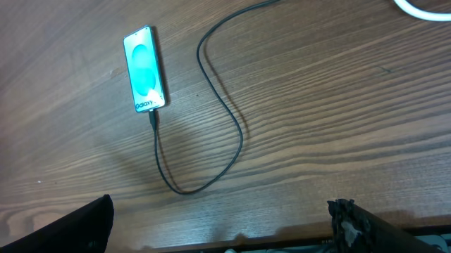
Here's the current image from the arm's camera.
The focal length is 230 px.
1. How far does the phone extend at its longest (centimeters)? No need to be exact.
around 15 centimeters
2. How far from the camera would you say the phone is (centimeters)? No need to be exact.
The depth is 41 centimeters.
